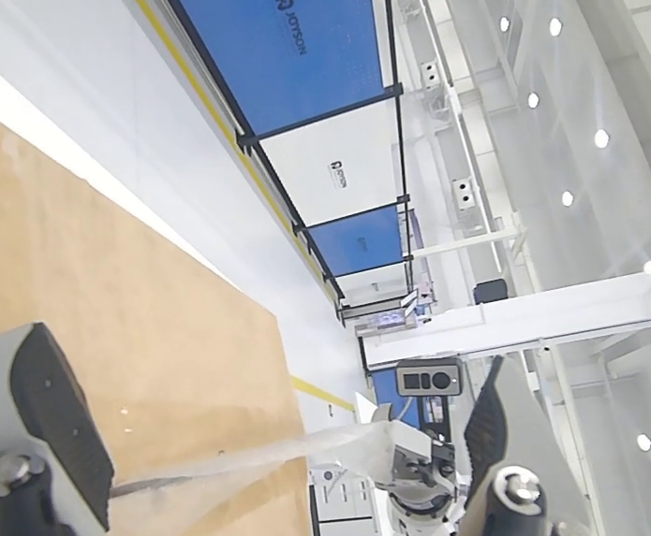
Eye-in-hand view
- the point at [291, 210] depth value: 4.17 m
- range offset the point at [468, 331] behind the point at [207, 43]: 3.12 m
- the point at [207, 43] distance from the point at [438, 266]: 4.76 m
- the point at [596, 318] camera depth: 4.92 m
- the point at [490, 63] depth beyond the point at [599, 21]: 1.61 m
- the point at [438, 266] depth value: 6.61 m
